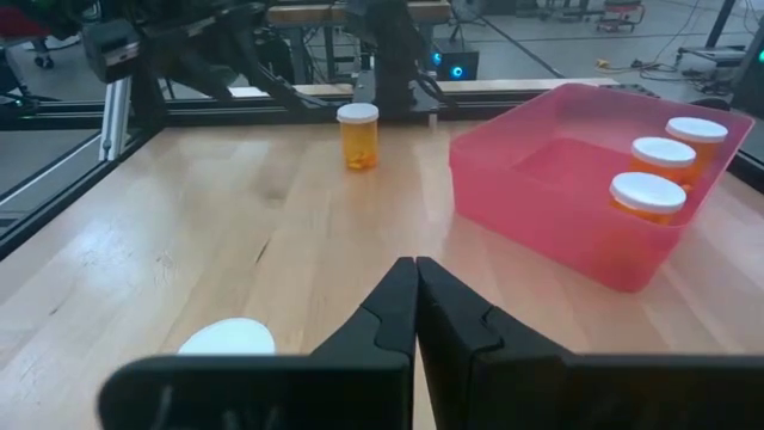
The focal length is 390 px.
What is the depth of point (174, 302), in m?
0.288
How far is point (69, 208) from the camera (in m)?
0.401
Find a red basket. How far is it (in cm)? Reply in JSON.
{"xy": [537, 161], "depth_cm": 45.3}
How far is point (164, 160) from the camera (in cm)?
49.2
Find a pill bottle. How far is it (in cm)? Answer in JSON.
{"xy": [356, 114], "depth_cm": 42.6}
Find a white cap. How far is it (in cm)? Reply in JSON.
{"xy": [642, 191], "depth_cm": 27.3}
